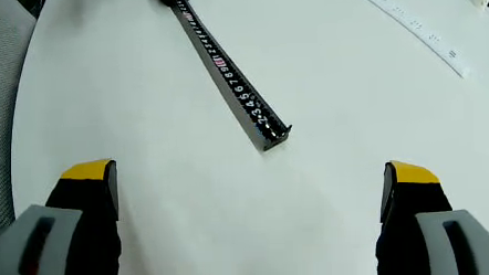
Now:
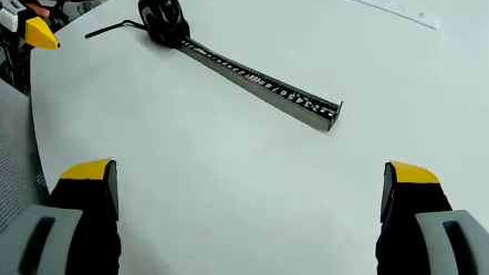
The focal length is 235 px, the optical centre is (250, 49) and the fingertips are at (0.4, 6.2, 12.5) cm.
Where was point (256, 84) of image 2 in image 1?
[217, 69]
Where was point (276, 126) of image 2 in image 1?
[219, 124]
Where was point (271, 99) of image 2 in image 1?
[224, 92]
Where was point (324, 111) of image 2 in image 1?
[268, 127]
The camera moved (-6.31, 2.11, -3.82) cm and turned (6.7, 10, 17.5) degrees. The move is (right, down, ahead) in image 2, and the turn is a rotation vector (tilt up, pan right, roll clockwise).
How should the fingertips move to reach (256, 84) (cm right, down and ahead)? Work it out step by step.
Match in image 1: (217, 69)
Lens distortion: small
With the camera's turn undone = (217, 69) rotated by (-6.7, -10, -17.5) degrees = (186, 114)
Parallax in x = 186 − 256 = -70 px
Pixels from centre = 186 − 250 = -64 px
Depth = (focal length × move right − pixels from centre × move ahead) / parallax = (235 × (-6.31) − (-64) × (-3.82)) / (-70) = (-1482.85 − 244.48) / (-70) = -1727.33 / (-70) = 24.7 cm
Right of the camera = (x − centre x) × depth / focal length = (256 − 250) × 24.7 / 235 = 0.6 cm
Down from the camera = (y − centre y) × depth / focal length = (84 − 49) × 24.7 / 235 = 3.7 cm
From the fingertips = (right, down, depth) − fingertips = (0.6, 3.7, 24.7) − (0.4, 6.2, 12.5) = (0.2, -2.5, 12.2) cm
Would closing now pinch that exact spot? no
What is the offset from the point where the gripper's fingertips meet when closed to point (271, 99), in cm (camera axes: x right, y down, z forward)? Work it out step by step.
Match in image 1: (224, 92)
Lens distortion: small
With the camera's turn undone = (224, 92) rotated by (-6.7, -10, -17.5) degrees = (200, 135)
Parallax in x = 200 − 271 = -71 px
Pixels from centre = 200 − 250 = -50 px
Depth = (focal length × move right − pixels from centre × move ahead) / parallax = (235 × (-6.31) − (-50) × (-3.82)) / (-71) = (-1482.85 − 191) / (-71) = -1673.85 / (-71) = 23.6 cm
Right of the camera = (x − centre x) × depth / focal length = (271 − 250) × 23.6 / 235 = 2.1 cm
Down from the camera = (y − centre y) × depth / focal length = (99 − 49) × 23.6 / 235 = 5.0 cm
From the fingertips = (right, down, depth) − fingertips = (2.1, 5.0, 23.6) − (0.4, 6.2, 12.5) = (1.7, -1.2, 11.1) cm
Would closing now pinch that exact spot? no
